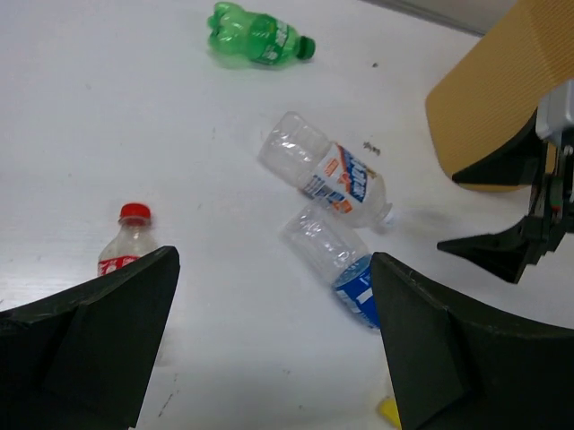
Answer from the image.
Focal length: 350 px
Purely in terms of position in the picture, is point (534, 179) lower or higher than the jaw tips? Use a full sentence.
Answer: In the picture, point (534, 179) appears higher than the jaw tips.
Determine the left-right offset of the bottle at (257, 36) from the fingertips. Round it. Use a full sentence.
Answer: The lateral move that lines the hand up with the bottle at (257, 36) is 4 cm left.
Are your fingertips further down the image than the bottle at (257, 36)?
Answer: Yes.
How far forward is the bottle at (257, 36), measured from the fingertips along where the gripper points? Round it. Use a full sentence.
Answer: The approach-axis offset between the TCP and the bottle at (257, 36) is 39 cm.
